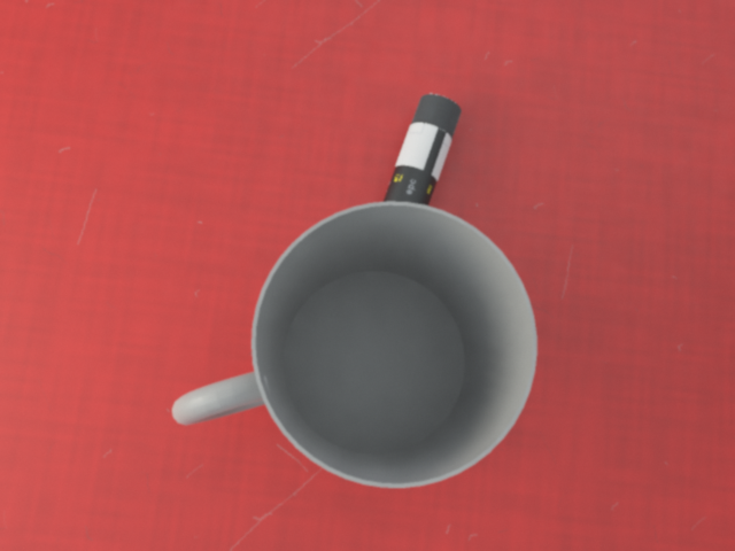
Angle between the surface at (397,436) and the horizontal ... 0°
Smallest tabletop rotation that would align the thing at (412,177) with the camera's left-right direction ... 71°
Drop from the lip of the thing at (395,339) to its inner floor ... 10.5 cm
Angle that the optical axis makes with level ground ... 79°
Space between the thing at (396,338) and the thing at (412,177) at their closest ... 1.3 cm
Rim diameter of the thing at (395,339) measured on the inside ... 8.9 cm
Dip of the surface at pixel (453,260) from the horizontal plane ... 89°
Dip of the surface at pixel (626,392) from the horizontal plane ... 0°
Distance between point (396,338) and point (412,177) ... 7.4 cm
